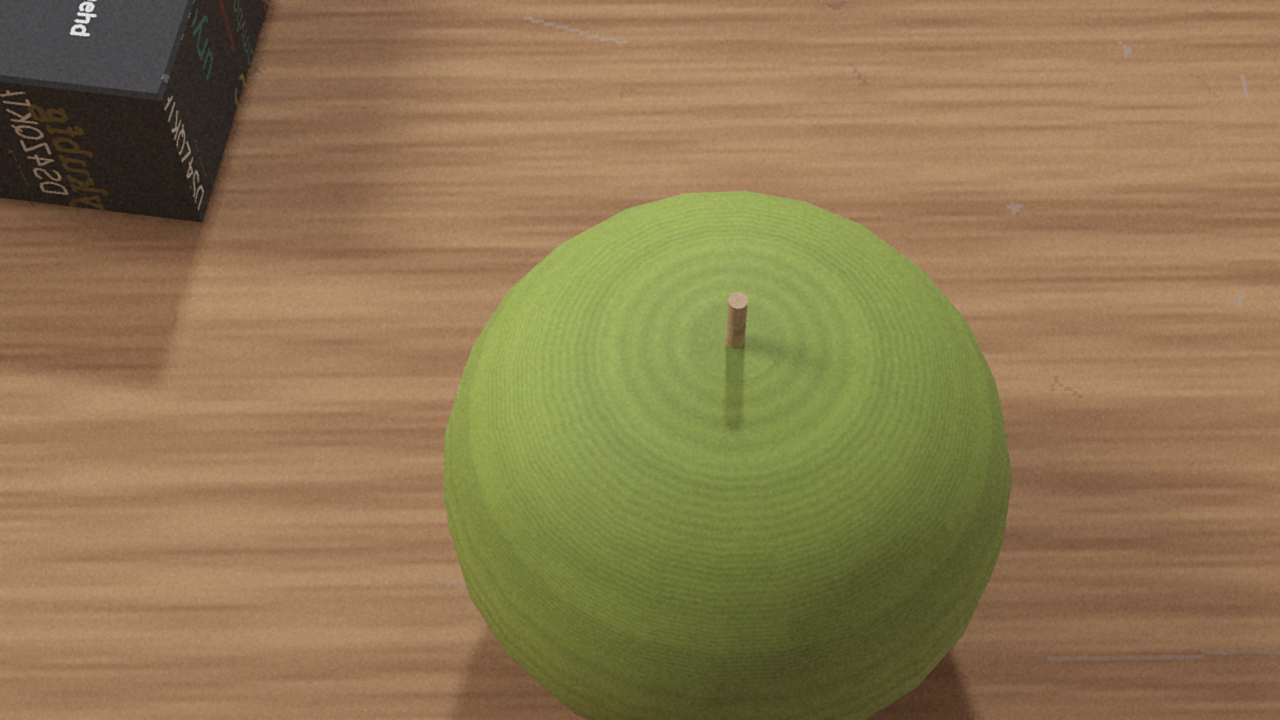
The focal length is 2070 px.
Prompt: how far is the point at <1, 140> from the point at <497, 516> in real life
Tell me briefly.
Response: Around 0.135 meters.

Prompt: how far is the point at <730, 300> from the point at <989, 477> in real life
Tell me briefly.
Response: Around 0.049 meters.

Prompt: how far is the point at <22, 112> from the point at <296, 375> in real life
Tell me briefly.
Response: Around 0.064 meters.

Prompt: Which is farther away in this picture, the point at <1, 140> or the point at <497, 516>? Tell me briefly.
Response: The point at <1, 140>, by depth.

Prompt: I want to know how far the point at <989, 477> is from the camera. Tell me briefly.
Response: It's roughly 0.285 meters from the lens.

Prompt: distance from camera to the point at <22, 112>? Tell me briefly.
Response: The camera is 0.351 meters from the point at <22, 112>.

Prompt: Depth check: which is nearer the camera, the point at <296, 375> or the point at <730, 300>? Tell me briefly.
Response: Looks like the point at <730, 300>.

